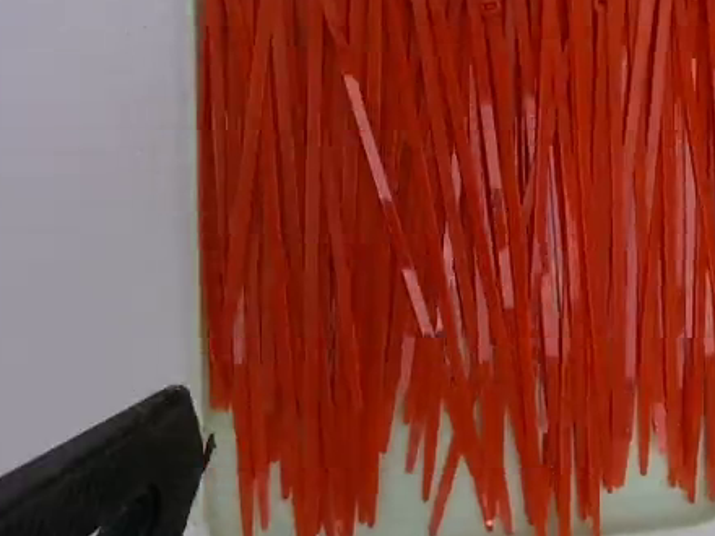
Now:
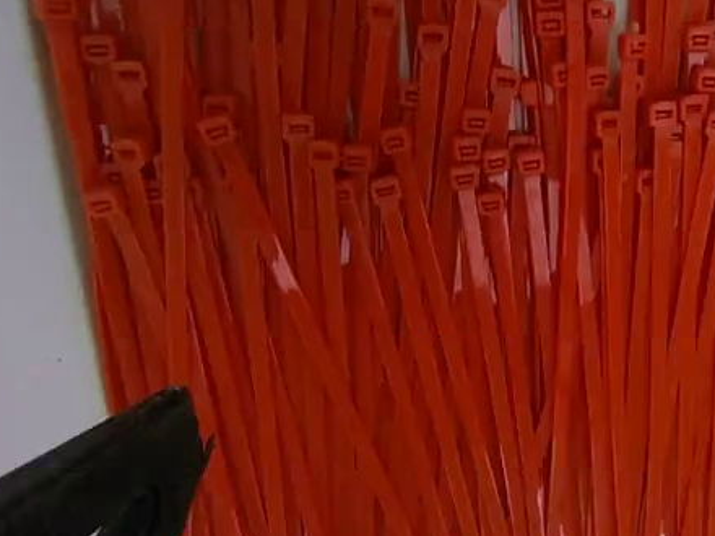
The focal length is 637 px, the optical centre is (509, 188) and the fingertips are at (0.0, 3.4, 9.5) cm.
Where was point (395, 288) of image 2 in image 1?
[419, 60]
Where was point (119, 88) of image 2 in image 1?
out of view
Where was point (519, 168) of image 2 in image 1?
out of view
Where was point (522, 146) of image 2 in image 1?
out of view
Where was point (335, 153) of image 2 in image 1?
out of view
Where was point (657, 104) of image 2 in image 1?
out of view
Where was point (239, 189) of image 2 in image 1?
out of view
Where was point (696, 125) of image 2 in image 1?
out of view
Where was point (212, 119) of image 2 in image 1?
out of view
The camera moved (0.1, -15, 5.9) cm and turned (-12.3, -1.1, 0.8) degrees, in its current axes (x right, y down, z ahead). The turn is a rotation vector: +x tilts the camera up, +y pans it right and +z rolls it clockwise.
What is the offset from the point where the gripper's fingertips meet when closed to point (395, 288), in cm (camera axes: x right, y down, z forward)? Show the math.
Same point in image 1: (419, 60)
Lens distortion: small
Without the rotation = (419, 60) rotated by (12.3, 1.1, -0.8) degrees = (423, -89)
Shift in y = -89 - 288 = -377 px
Pixels from centre = -89 - 188 = -277 px
Depth = (focal length * move down - pixels from centre * move ahead) / shift = (637 * (-15) - (-277) * 5.9) / (-377) = (-9555 - (-1634.3)) / (-377) = -7920.7 / (-377) = 21.0 cm
Right of the camera = (x - centre x) * depth / focal length = (395 - 509) * 21.0 / 637 = -3.8 cm
Down from the camera = (y - centre y) * depth / focal length = (288 - 188) * 21.0 / 637 = 3.3 cm
From the fingertips = (right, down, depth) - fingertips = (-3.8, 3.3, 21.0) - (0.0, 3.4, 9.5) = (-3.8, -0.1, 11.5) cm
Would the fingertips close on that exact spot? no
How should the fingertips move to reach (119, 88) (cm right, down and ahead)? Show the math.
Same point in image 1: out of view, so can't triangulate
Depth by eye ≈ 18.2 cm
Right of the camera ≈ -11.3 cm
Down from the camera ≈ -2.9 cm
From the fingertips = (right, down, depth) - fingertips = (-11.3, -2.9, 18.2) - (0.0, 3.4, 9.5) = (-11.3, -6.3, 8.7) cm
Would the fingertips close on that exact spot? no
